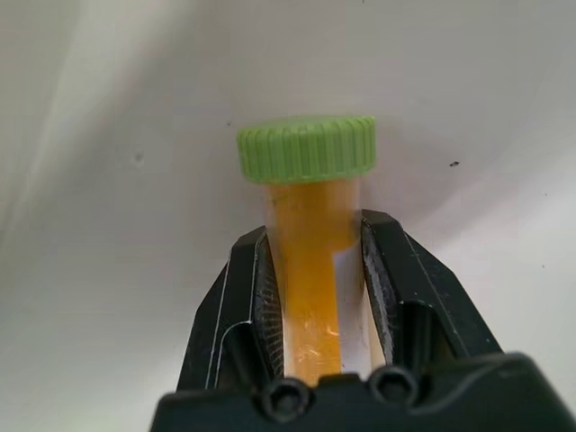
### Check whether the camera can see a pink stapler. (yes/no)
No.

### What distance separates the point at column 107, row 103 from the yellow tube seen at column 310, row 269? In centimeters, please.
7cm.

